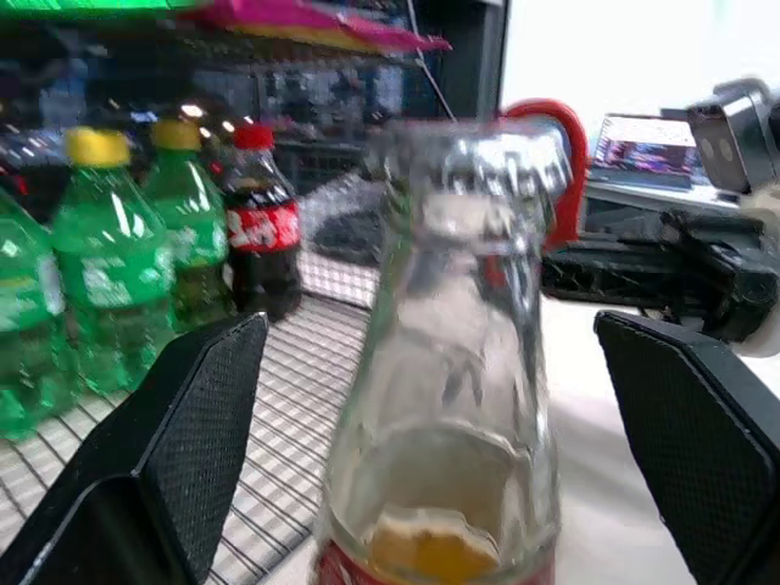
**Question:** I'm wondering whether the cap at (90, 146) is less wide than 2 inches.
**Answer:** Yep

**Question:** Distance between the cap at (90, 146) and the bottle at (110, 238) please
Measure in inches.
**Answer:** Roughly 1.9 inches.

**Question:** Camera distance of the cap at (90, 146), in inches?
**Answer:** That's 9.8 inches.

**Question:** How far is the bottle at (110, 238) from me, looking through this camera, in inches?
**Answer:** The camera is 10.4 inches from the bottle at (110, 238).

